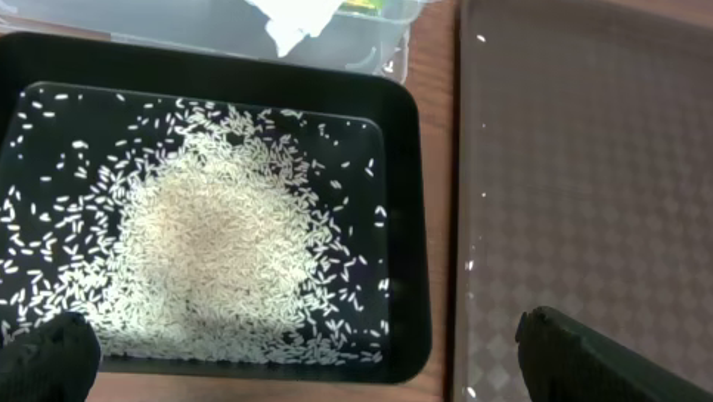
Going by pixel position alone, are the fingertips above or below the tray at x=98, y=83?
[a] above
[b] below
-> [b]
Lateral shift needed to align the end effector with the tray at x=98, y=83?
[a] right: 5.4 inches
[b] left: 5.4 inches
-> [b]
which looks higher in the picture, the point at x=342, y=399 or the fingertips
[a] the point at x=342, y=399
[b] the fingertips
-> [b]
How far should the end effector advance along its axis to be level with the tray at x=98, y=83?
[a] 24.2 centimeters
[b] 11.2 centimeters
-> [a]
